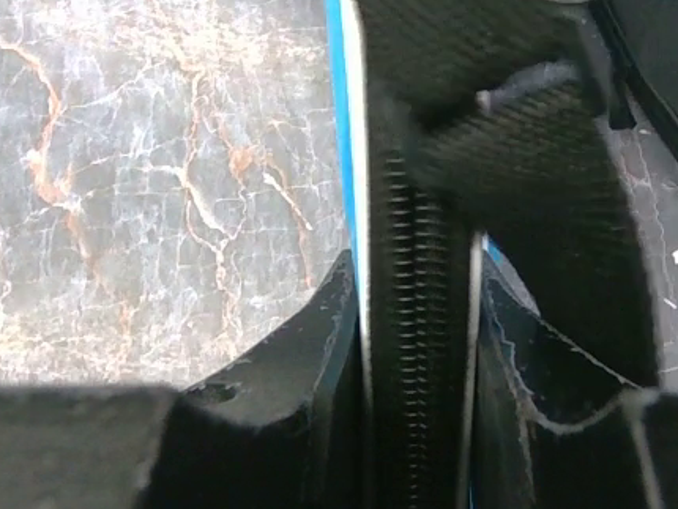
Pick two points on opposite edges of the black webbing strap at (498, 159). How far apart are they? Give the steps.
Real size: about 2.2 cm
Edges: (419, 184), (597, 130)
Apparent size = sqrt((597 - 419)^2 + (184 - 130)^2) = 186 px
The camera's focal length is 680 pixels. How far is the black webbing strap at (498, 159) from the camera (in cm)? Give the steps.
Distance = focal length * real size / apparent size = 680 * 2.2 / 186 = 8.0 cm
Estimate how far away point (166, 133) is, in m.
0.313
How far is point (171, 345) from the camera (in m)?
0.308
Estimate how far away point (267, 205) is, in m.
0.315
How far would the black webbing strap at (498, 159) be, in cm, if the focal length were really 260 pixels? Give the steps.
Distance = focal length * real size / apparent size = 260 * 2.2 / 186 = 3.1 cm
